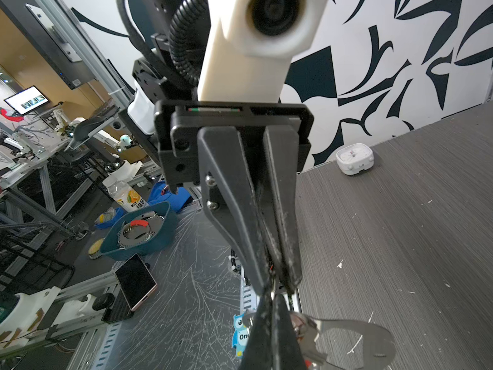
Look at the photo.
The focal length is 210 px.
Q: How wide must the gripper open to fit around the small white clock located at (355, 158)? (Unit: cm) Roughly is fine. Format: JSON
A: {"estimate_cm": 10}
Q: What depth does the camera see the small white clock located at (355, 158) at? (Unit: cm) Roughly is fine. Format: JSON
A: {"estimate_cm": 59}
